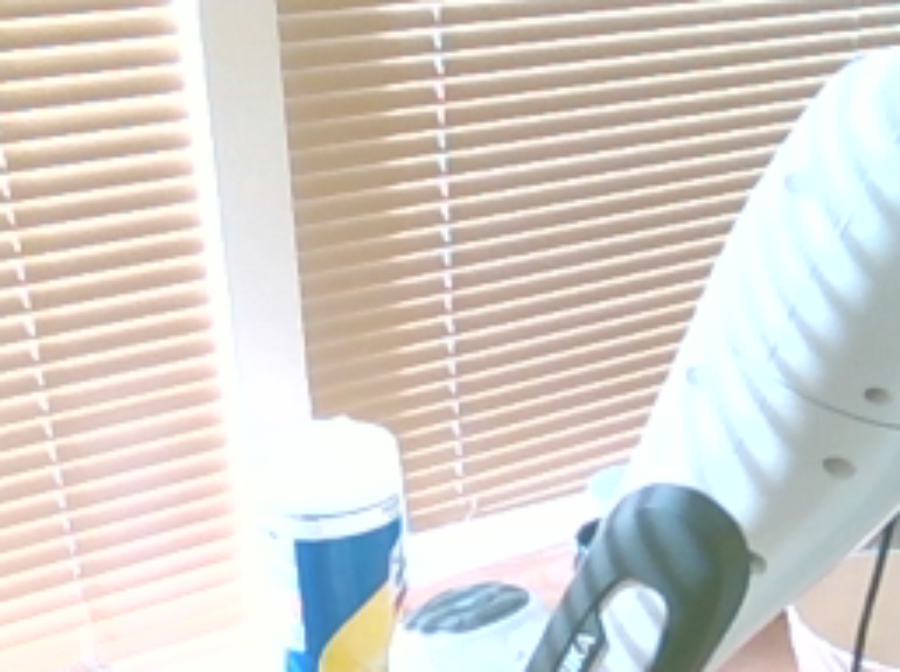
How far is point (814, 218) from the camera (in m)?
0.478
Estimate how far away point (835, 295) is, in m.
0.478
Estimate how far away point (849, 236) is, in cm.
47.0
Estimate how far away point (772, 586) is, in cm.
51.8
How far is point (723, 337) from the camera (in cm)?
51.6
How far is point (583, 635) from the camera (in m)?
0.538
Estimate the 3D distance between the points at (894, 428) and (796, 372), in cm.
4.0
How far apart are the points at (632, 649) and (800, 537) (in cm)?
7.5
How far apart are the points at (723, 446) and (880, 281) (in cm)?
8.1
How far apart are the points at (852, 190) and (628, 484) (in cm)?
13.5
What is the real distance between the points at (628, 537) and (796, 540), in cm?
6.1
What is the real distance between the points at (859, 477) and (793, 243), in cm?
8.9
